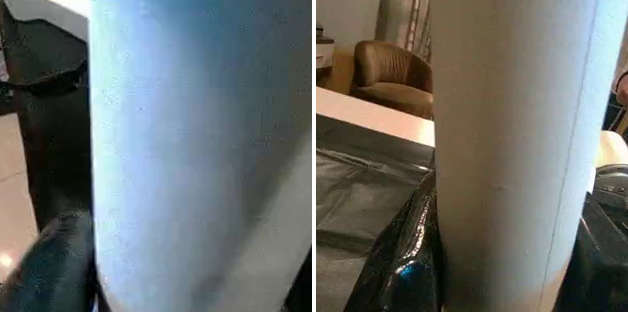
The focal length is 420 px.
Depth of the held leg at [231, 142] from the viewer?
A: 8.6 centimetres
B: 4.9 centimetres
=> B
Please report the distance between the lens and the spot at pixel [202, 298].
A: 6.6 centimetres
B: 4.0 centimetres
=> A
which of the spot at pixel [167, 121] and the spot at pixel [307, 297] does the camera see from farther away
A: the spot at pixel [167, 121]
B: the spot at pixel [307, 297]
=> B
How far away from the viewer does the spot at pixel [250, 31] sit?
A: 4.3 centimetres
B: 7.0 centimetres
C: 11.6 centimetres
D: 2.6 centimetres
=> A
Camera-to-spot at pixel [309, 308] range?
A: 15.9 centimetres
B: 34.7 centimetres
C: 7.3 centimetres
=> C
Say the depth of the spot at pixel [84, 255].
A: 11.2 centimetres
B: 7.3 centimetres
C: 4.8 centimetres
=> B
At what distance from the camera does the spot at pixel [147, 266] appear?
A: 6.4 centimetres
B: 4.5 centimetres
=> A
Estimate, in the real 3D scene, the distance from the held leg at [231, 142] to the spot at pixel [84, 255].
A: 3.8 centimetres
B: 1.2 centimetres
C: 2.1 centimetres
D: 6.6 centimetres
=> A
